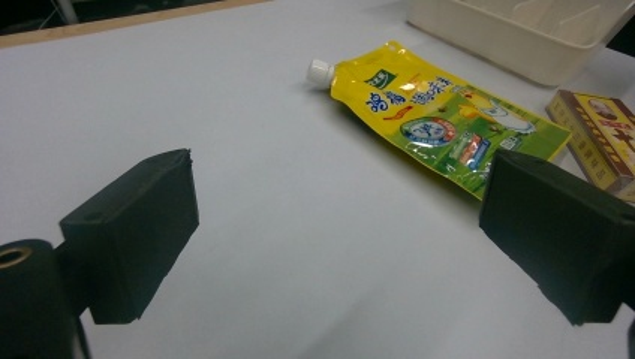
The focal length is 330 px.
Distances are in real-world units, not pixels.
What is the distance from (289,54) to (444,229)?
0.791 ft

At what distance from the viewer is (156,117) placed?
24.7cm

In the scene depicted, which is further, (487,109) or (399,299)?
(487,109)

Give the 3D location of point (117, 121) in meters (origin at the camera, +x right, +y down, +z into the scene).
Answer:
(-0.147, -0.042, 0.239)

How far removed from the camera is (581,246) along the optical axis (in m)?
0.065

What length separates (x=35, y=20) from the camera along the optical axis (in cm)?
152.5

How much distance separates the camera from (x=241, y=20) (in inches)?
15.44

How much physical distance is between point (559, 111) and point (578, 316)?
0.310m

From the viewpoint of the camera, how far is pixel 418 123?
262 millimetres

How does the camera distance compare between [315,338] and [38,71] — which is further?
[38,71]

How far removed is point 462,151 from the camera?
23.1 centimetres

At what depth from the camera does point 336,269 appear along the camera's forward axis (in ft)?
0.580

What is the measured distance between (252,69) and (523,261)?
0.950ft

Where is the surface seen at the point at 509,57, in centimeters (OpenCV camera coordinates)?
(21.8, -13.7, 36.2)

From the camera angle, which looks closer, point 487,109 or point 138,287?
point 138,287

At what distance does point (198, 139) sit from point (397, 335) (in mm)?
181

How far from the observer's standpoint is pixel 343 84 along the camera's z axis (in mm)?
283

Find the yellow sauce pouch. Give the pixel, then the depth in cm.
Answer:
(442, 118), 26.1 cm
